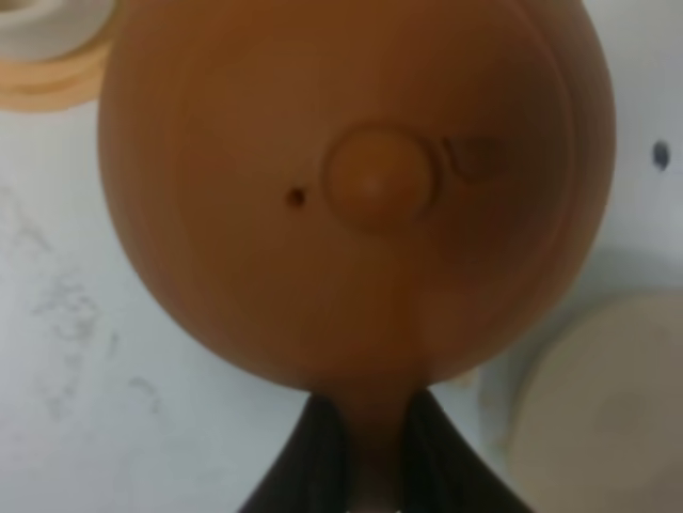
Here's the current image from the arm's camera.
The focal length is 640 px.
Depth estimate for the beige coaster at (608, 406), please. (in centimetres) 23.2 cm
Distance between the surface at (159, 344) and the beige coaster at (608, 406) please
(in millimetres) 158 mm
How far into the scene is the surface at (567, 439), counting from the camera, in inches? 9.0 in
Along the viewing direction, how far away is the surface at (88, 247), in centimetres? 19.6 cm
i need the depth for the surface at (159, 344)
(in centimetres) 20.2 cm
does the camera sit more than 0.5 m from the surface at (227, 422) no
